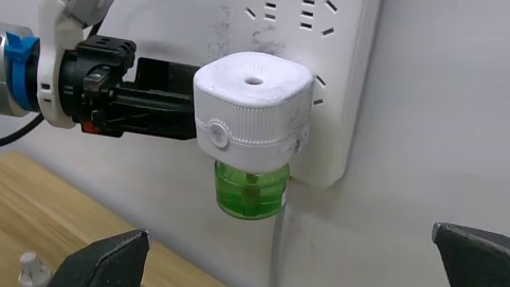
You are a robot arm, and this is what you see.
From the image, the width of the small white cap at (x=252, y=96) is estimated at 59 mm.
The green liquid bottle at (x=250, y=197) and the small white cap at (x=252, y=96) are 63 mm apart.
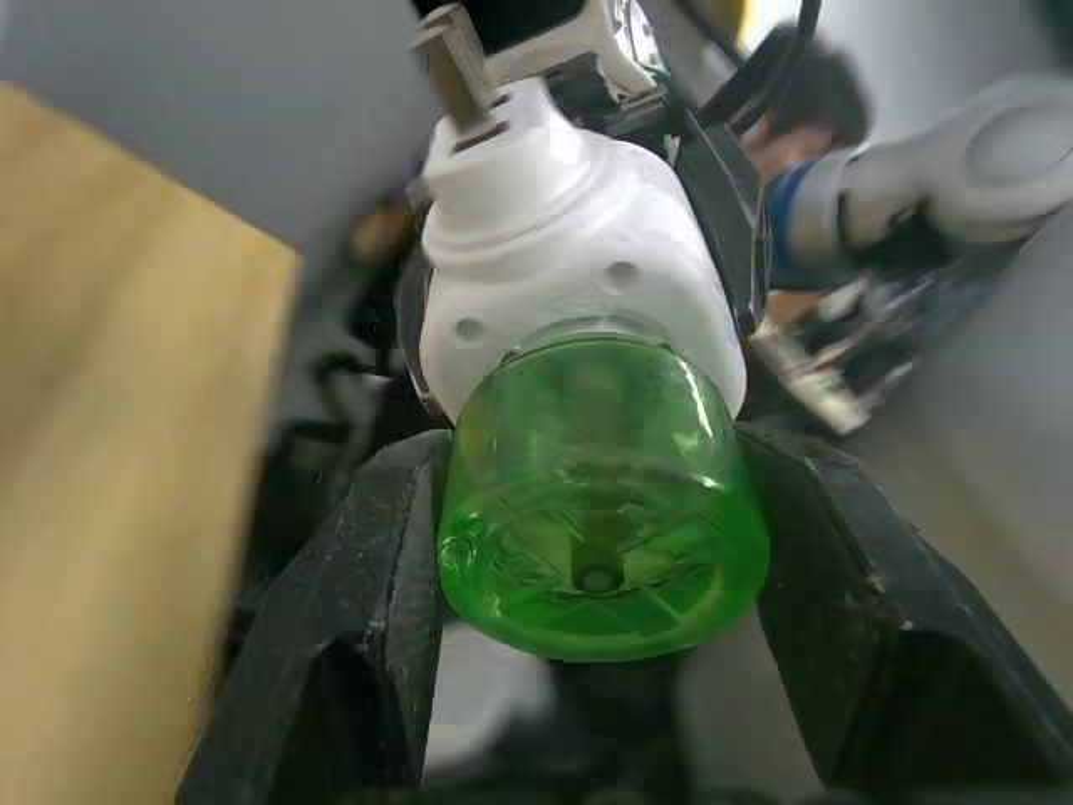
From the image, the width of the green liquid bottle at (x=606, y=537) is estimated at 38 mm.
